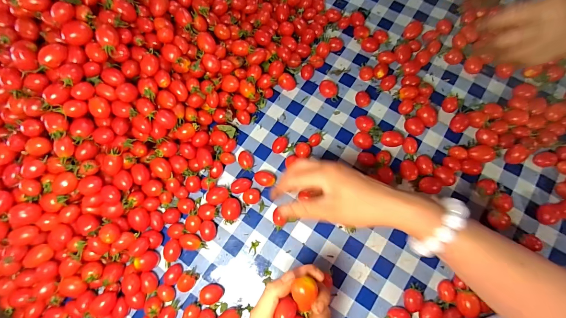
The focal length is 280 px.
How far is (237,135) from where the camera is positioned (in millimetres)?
483

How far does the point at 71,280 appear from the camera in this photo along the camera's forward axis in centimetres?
36.5

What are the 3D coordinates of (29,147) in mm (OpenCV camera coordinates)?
(-324, -14, 346)

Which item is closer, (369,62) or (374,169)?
(374,169)

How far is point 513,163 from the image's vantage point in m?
0.456

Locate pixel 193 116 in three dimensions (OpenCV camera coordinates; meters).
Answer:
(-0.141, -0.067, 0.438)

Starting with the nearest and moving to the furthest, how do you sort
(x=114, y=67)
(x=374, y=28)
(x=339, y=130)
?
(x=114, y=67)
(x=339, y=130)
(x=374, y=28)

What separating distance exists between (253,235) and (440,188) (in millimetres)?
288

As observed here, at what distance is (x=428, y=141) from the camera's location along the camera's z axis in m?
0.482

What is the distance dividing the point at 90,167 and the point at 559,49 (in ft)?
2.129

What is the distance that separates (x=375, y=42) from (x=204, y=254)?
18.51 inches

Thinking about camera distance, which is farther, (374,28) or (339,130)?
(374,28)

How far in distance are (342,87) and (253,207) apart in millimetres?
264

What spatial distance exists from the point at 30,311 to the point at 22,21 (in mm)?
386

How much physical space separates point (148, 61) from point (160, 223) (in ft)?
0.782

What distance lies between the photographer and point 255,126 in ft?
1.597

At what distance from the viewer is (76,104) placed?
0.355 meters

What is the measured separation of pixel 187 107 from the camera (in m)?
0.435

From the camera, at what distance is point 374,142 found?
477 mm

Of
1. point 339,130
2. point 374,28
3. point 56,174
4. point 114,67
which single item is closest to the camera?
point 56,174

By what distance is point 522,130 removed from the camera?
1.545 feet

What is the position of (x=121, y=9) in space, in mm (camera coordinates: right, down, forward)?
(-227, -209, 386)
